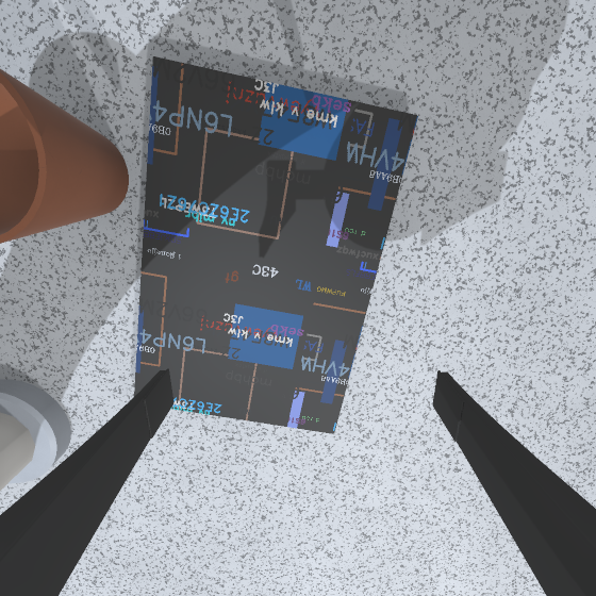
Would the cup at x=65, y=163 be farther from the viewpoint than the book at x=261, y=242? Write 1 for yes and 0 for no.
0
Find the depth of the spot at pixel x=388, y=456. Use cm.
~28.3 centimetres.
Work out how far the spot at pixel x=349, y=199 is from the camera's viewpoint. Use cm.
~20.8 centimetres.
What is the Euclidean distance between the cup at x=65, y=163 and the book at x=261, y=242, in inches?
~4.4 inches.
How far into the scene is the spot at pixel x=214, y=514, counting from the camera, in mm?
~300 millimetres.
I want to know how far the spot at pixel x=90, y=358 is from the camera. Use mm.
~254 millimetres.
